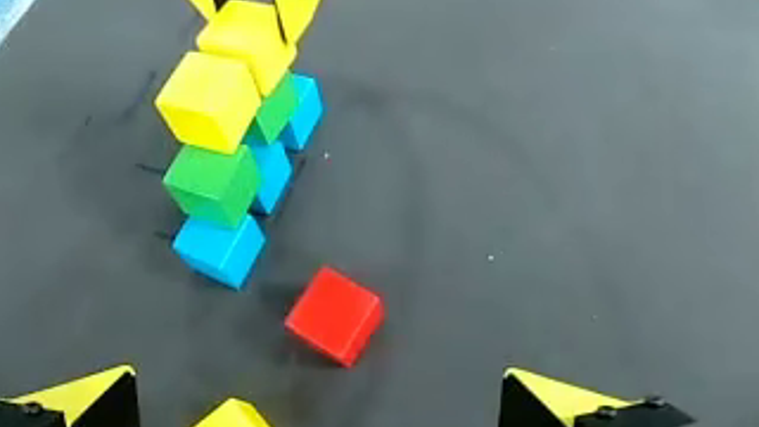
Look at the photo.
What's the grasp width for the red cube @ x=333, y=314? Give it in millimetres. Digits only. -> 33
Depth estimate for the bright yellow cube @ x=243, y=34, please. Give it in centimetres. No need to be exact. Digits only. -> 21
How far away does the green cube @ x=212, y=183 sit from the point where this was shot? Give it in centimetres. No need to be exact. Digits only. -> 21
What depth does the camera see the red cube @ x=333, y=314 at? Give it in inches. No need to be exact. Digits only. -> 8
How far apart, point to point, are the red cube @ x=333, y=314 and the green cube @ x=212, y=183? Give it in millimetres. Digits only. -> 76
